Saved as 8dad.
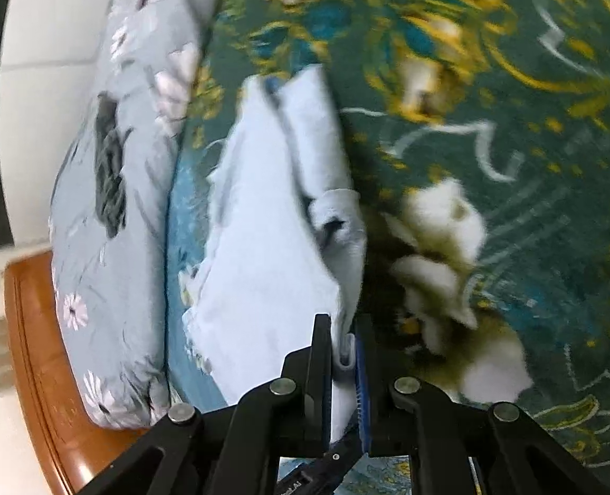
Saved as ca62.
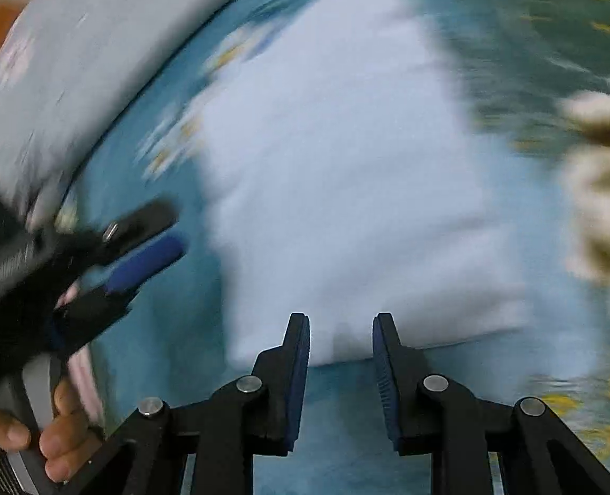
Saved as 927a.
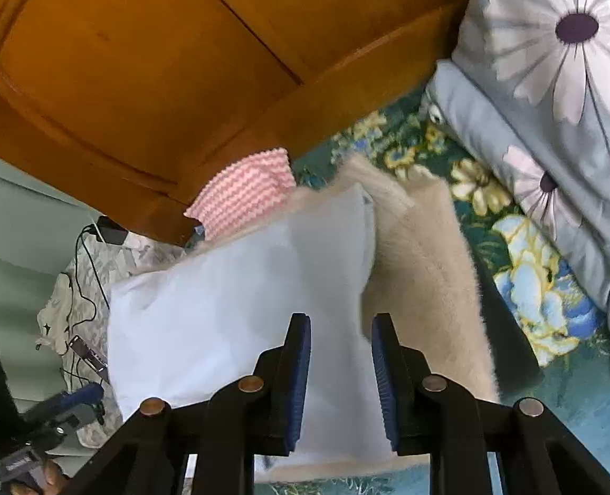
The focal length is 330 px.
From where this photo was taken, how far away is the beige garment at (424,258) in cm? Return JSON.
{"value_cm": 17}
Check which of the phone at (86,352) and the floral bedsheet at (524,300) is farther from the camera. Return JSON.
{"value": "phone"}
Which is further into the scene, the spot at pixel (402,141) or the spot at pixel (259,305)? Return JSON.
{"value": "spot at pixel (402,141)"}
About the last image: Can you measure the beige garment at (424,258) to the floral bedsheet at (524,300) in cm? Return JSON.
{"value_cm": 25}
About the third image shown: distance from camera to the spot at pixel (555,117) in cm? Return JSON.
{"value_cm": 23}
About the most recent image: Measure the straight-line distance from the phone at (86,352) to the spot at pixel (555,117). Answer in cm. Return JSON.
{"value_cm": 74}
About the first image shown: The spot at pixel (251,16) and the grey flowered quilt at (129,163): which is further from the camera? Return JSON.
{"value": "grey flowered quilt at (129,163)"}
